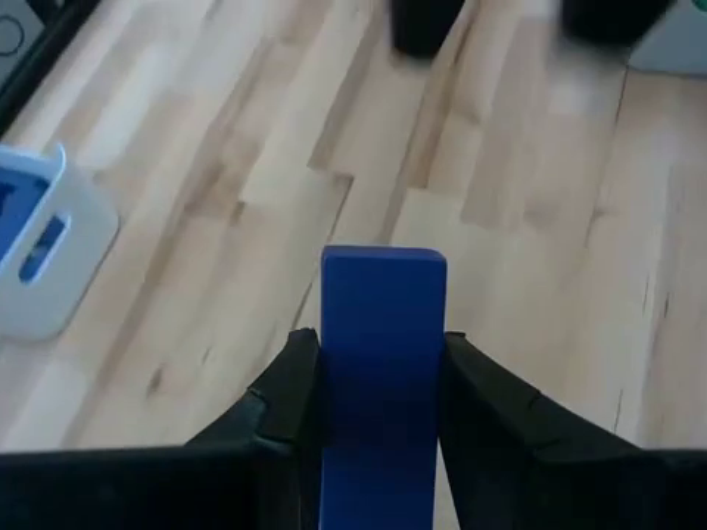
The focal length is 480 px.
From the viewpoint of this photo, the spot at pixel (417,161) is 38.0 centimetres away.
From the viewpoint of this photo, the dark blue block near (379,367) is 9.2 centimetres away.
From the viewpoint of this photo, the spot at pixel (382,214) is 36.4 centimetres away.
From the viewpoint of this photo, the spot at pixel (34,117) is 46.5 centimetres away.
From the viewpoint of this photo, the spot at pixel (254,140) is 41.2 centimetres away.
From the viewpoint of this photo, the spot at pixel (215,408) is 32.0 centimetres away.
